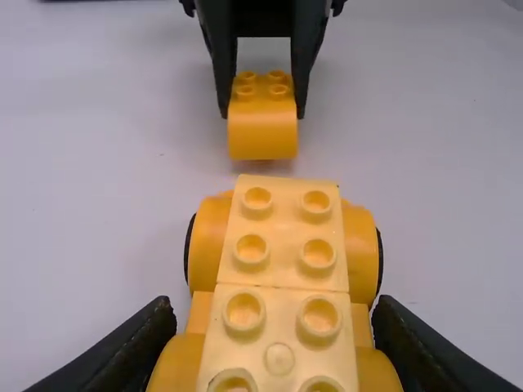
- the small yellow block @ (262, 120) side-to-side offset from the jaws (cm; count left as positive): 0.3
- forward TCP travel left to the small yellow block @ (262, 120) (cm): 7.6
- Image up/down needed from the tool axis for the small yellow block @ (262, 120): up
